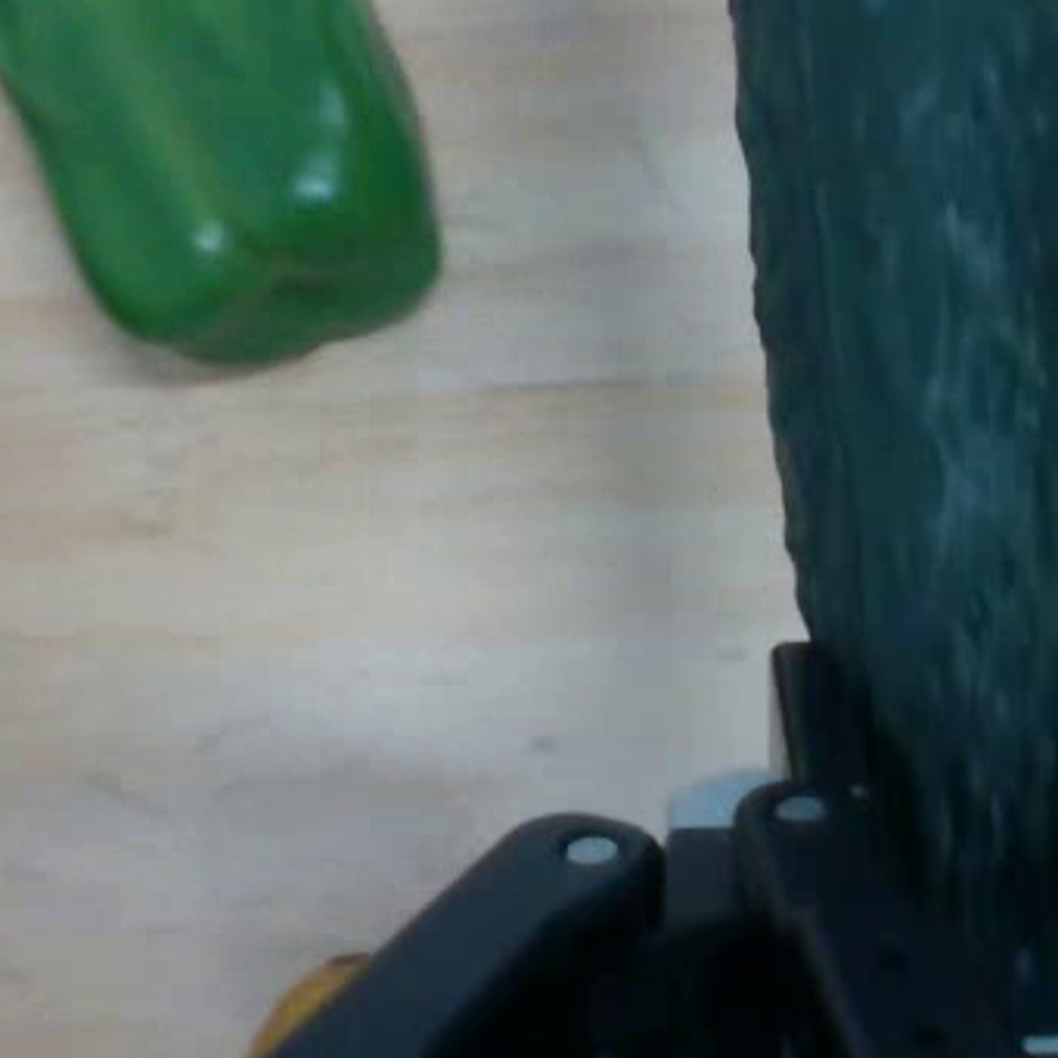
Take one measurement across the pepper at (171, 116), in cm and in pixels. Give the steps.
Actual span ≈ 6.0 cm
Endpoints: (43, 173), (381, 24)
Apparent span = √((381 − 43)² + (173 − 24)²) = 369 px
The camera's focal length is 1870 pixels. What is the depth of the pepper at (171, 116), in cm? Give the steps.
Depth = focal length × actual span / apparent span = 1870 × 6.0 / 369 = 30.4 cm
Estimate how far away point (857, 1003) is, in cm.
11.6
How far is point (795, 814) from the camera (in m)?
0.144
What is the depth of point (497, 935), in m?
0.132
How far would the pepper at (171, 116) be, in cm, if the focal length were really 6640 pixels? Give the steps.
Depth = focal length × actual span / apparent span = 6640 × 6.0 / 369 = 108.0 cm
